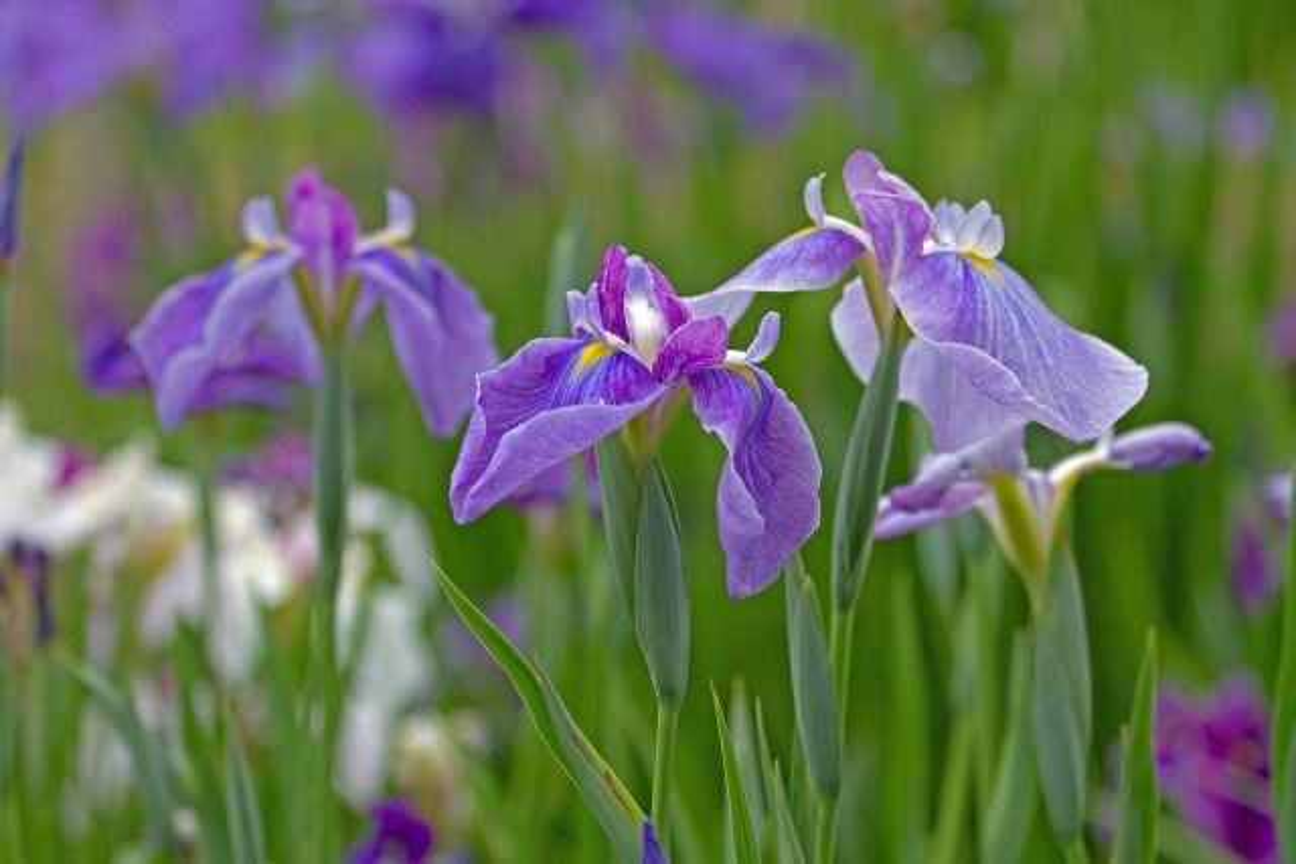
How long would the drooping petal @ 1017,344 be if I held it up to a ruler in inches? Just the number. 3.5
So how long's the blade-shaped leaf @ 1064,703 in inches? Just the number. 4.6
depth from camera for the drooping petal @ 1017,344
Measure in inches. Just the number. 29.0
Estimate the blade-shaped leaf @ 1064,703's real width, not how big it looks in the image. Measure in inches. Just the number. 0.9
